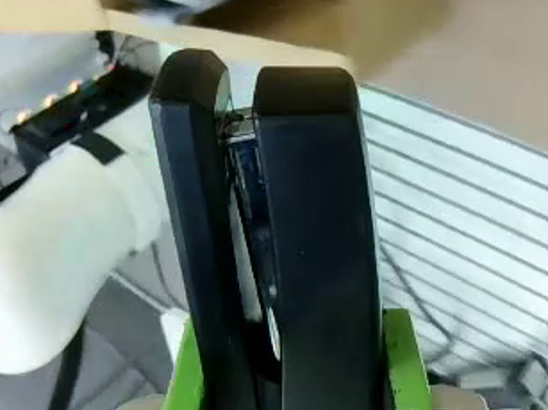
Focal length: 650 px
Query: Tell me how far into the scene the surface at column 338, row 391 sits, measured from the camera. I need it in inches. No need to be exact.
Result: 5 inches
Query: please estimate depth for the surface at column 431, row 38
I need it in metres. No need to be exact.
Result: 0.33 metres
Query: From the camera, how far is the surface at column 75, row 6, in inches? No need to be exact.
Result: 15 inches
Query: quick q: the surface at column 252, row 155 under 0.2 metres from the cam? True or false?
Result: true
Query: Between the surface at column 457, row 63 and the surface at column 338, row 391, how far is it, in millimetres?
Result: 246 millimetres
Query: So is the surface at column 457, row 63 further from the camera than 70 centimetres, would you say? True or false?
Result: false
